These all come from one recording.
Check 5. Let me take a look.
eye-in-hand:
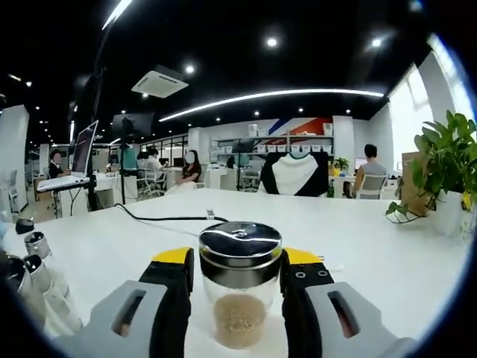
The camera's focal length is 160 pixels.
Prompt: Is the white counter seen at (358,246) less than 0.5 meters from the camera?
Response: Yes

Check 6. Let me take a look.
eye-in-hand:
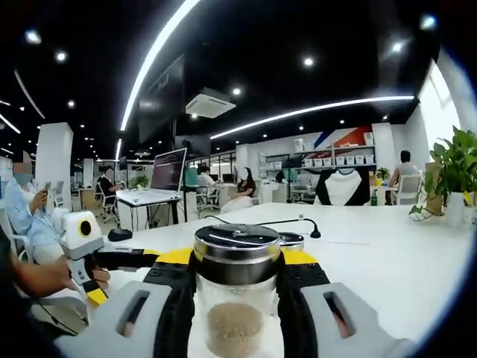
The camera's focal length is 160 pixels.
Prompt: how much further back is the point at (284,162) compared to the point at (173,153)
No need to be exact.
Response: 3.0 meters

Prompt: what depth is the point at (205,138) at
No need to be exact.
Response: 2.1 meters

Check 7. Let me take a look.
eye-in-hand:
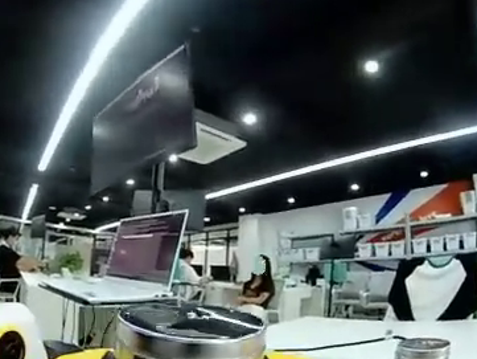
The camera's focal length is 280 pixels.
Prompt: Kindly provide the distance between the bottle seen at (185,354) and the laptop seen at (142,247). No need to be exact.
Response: 0.8 meters

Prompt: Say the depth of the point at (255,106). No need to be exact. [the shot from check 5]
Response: 4.6 meters

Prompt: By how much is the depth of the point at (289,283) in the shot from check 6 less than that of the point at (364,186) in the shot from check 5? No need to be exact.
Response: 1.5 meters

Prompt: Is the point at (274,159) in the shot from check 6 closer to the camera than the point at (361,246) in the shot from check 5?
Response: No

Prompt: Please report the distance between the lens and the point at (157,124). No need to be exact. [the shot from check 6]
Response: 0.7 meters

